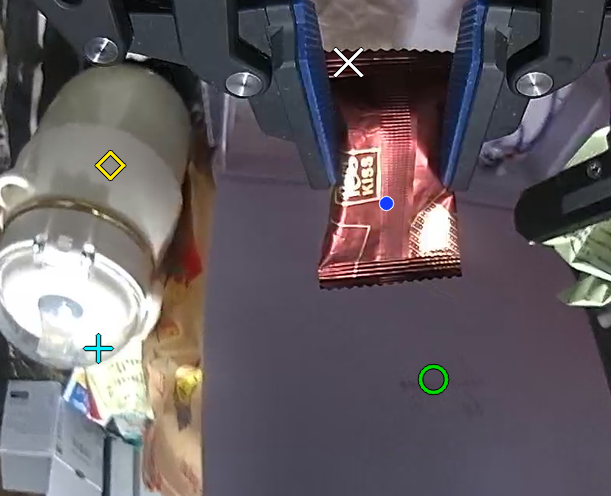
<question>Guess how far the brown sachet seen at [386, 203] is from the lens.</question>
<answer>12.6 centimeters</answer>
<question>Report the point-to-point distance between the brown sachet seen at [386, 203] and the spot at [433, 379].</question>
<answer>11.9 centimeters</answer>
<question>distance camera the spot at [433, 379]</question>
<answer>21.2 centimeters</answer>
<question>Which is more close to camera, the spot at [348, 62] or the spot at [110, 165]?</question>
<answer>the spot at [348, 62]</answer>
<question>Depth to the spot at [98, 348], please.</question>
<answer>21.0 centimeters</answer>
